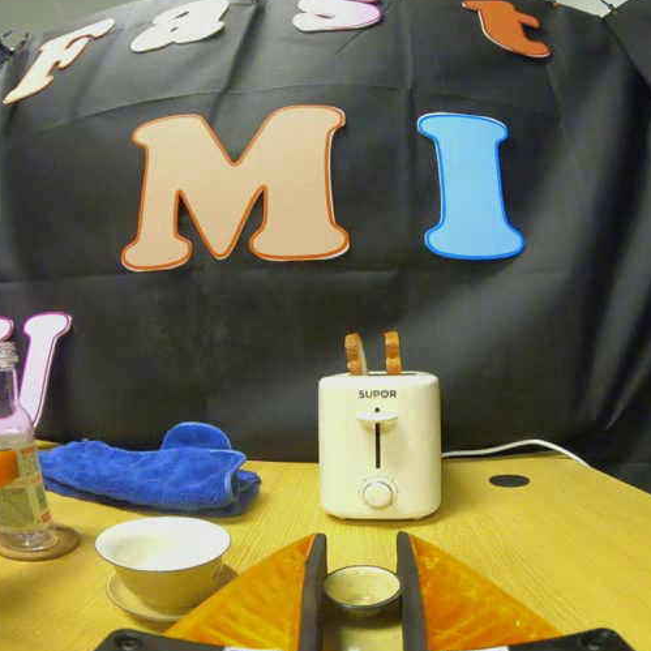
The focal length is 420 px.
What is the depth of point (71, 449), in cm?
49.0
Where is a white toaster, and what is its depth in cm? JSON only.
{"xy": [381, 407], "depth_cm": 40.5}
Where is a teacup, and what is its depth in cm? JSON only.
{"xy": [166, 551], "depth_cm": 23.7}
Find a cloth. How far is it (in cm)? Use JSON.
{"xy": [184, 479], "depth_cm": 42.6}
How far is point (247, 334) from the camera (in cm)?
63.9
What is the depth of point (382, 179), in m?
0.616
